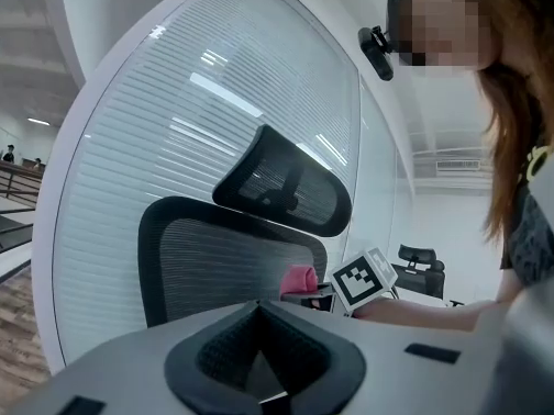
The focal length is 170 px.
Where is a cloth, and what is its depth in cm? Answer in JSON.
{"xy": [299, 283], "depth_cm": 30.4}
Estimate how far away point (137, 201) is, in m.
0.30
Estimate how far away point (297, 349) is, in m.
0.07
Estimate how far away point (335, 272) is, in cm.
22.6
